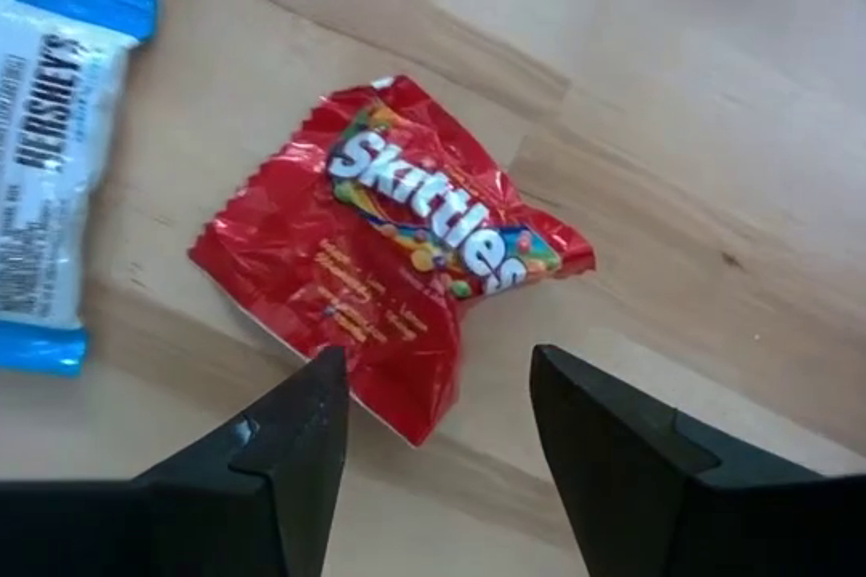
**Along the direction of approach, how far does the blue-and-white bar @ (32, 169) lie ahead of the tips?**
0.02 m.

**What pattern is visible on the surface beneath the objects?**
The surface displays a wood grain with light and darker brown streaks.

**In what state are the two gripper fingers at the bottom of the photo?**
Open and apart

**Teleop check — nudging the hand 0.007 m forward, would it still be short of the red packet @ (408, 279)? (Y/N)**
Y.

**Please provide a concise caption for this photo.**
A red Skittles packet lies on a wooden surface before a black gripper, with a Hershey's bar partly visible at the left.

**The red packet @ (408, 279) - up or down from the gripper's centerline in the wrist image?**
Up.

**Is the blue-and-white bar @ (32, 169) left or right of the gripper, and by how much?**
0.09 m left.

